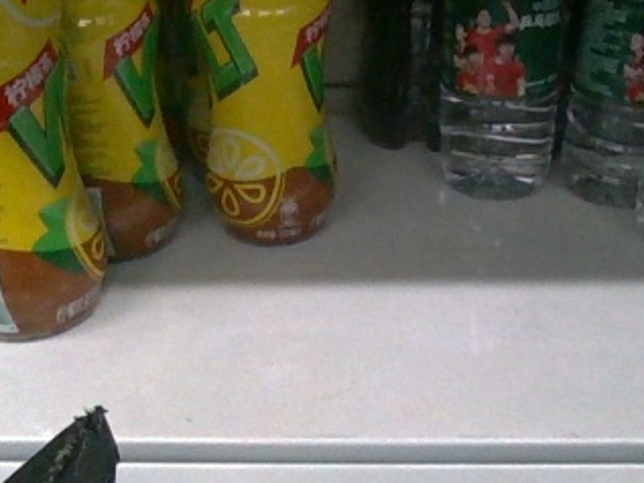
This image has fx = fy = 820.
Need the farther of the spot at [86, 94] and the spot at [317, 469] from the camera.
Farther: the spot at [86, 94]

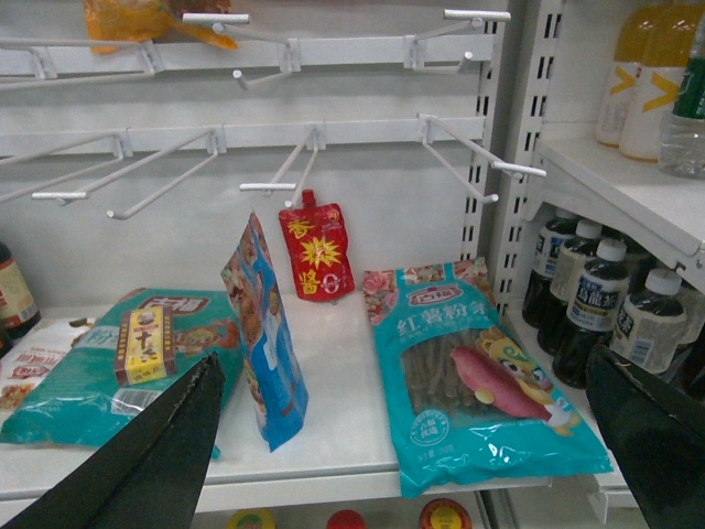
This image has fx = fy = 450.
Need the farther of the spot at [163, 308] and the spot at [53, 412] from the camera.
Farther: the spot at [163, 308]

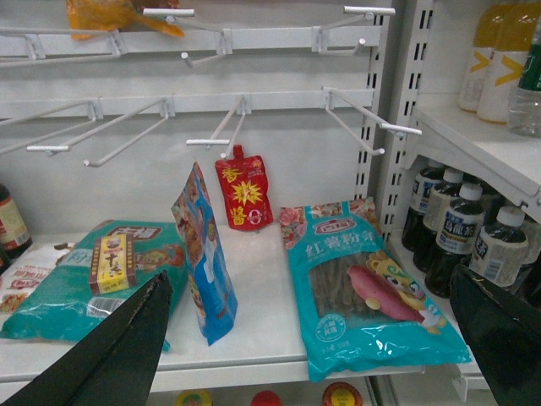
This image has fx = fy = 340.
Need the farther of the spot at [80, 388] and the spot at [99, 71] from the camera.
Farther: the spot at [99, 71]

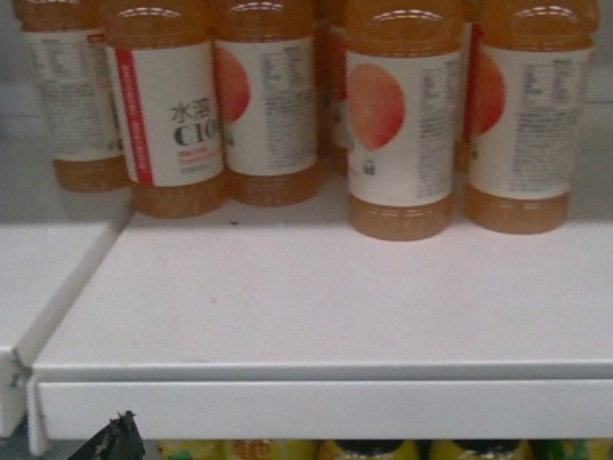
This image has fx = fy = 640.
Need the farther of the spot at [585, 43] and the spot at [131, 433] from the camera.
Farther: the spot at [585, 43]

